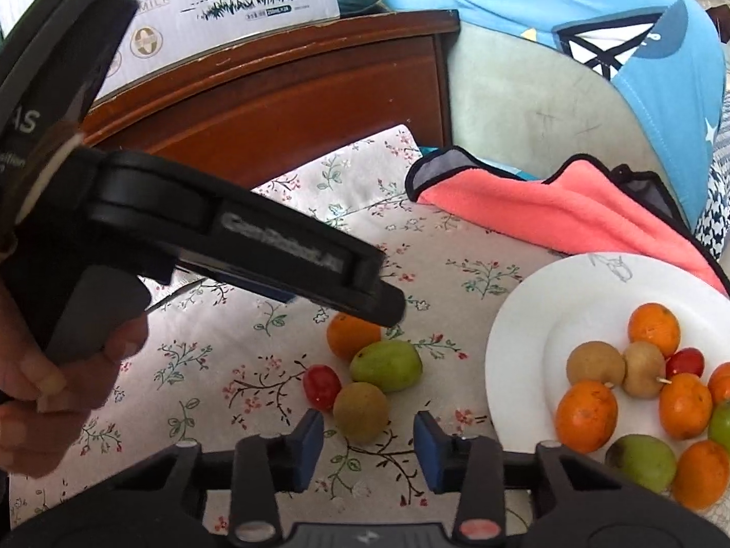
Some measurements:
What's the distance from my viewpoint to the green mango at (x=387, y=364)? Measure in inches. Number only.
7
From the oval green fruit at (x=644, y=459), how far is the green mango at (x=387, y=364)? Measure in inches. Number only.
5
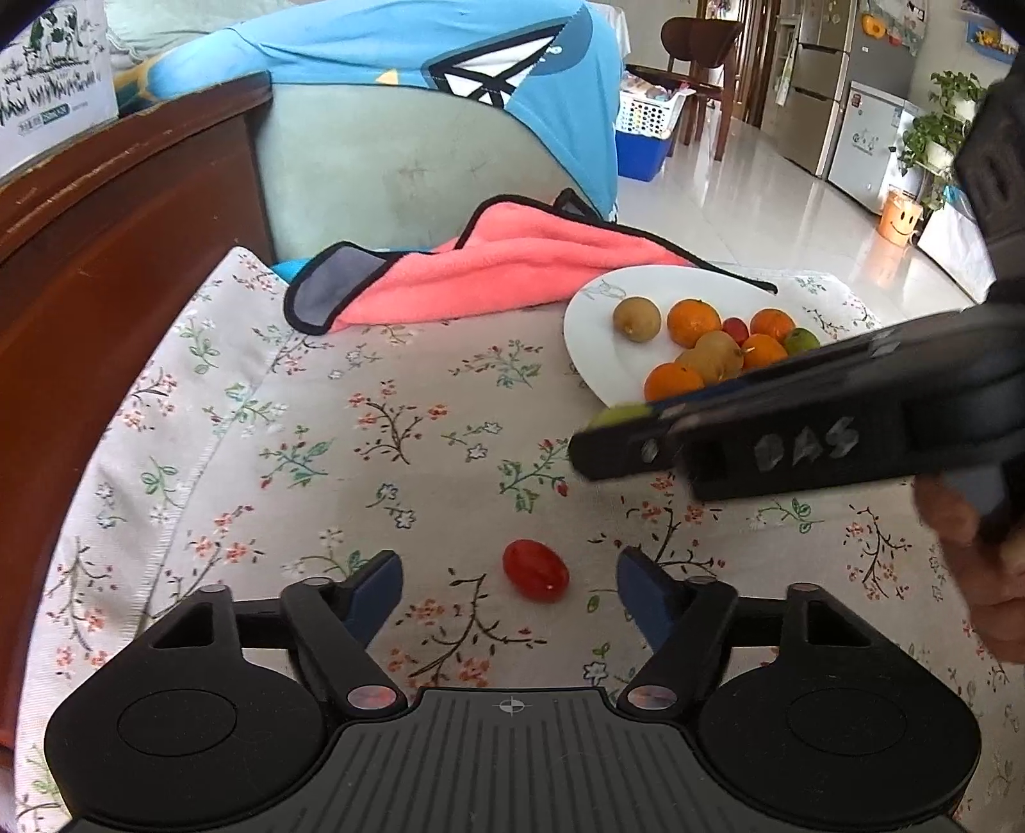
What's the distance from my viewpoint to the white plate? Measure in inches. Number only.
10
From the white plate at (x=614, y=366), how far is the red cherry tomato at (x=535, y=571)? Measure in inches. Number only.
5
